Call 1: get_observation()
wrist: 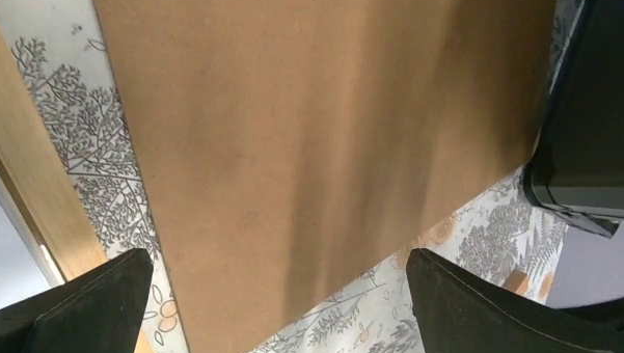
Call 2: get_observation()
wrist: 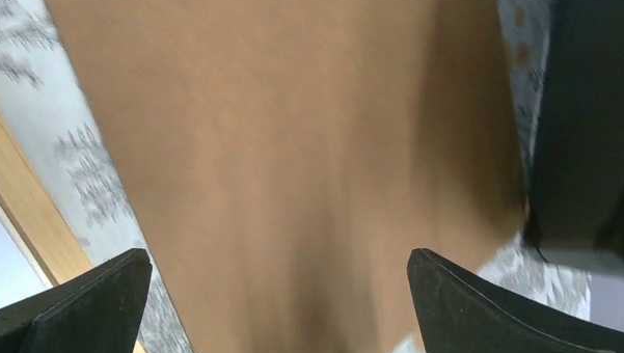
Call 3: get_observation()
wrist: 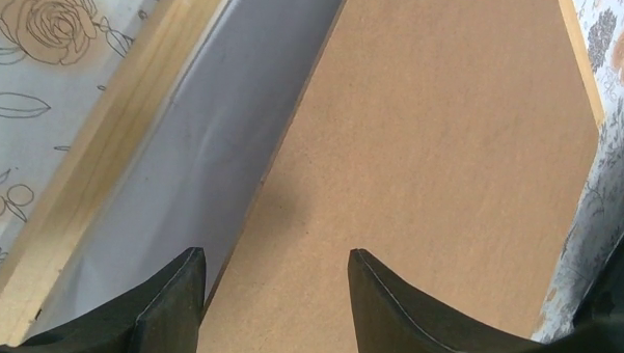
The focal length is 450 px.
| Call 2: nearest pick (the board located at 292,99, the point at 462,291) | The point at 462,291. |
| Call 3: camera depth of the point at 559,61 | 0.366 metres. |
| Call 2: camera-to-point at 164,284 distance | 0.228 metres. |
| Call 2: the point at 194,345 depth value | 0.239 metres. |
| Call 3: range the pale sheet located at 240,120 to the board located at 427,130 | 0.115 metres. |
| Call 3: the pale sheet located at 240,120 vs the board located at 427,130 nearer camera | The pale sheet. |
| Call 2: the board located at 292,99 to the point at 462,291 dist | 0.194 metres. |
